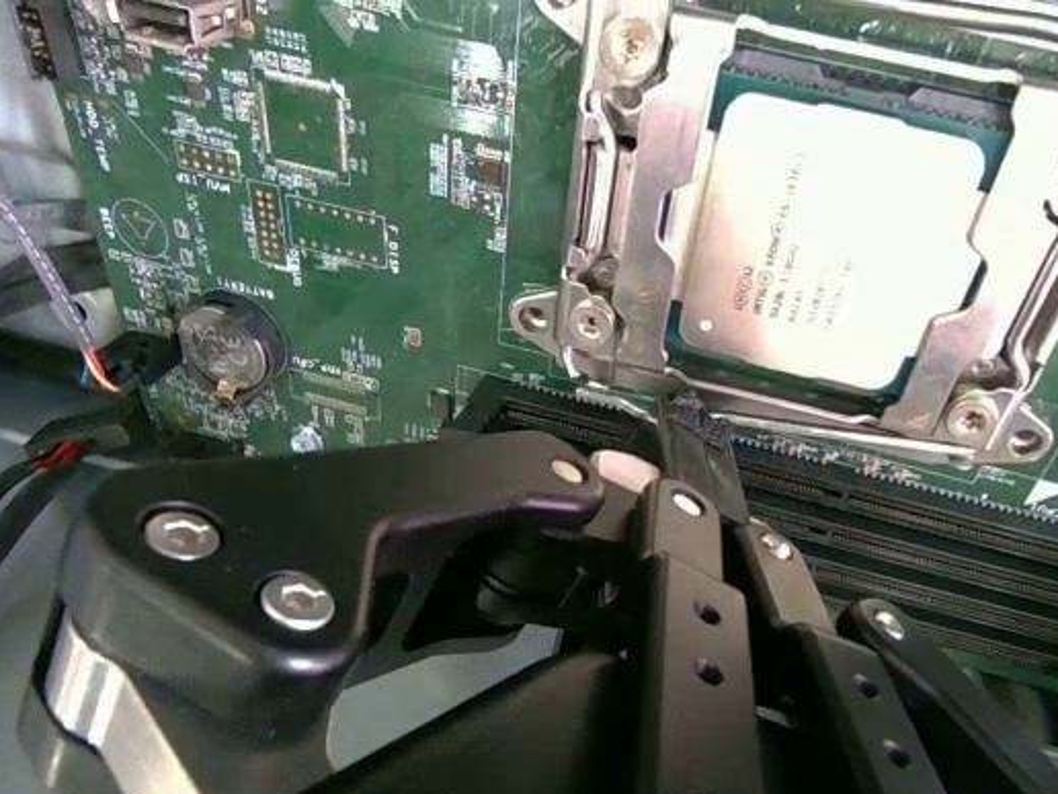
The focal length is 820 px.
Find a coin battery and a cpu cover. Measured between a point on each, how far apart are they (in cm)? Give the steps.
Coin battery: at (226, 345), depth ≈ 17.1 cm
Cpu cover: at (634, 206), depth ≈ 13.2 cm
Difference across the image ≈ 8.7 cm
Depth difference = 17.1 − 13.2 = 3.9 cm
Straight-line distance = √(difference across the image² + depth difference²) = √(8.7² + 3.9²) = 9.5 cm
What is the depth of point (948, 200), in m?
0.12
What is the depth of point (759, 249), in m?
0.13
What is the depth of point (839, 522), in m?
0.17
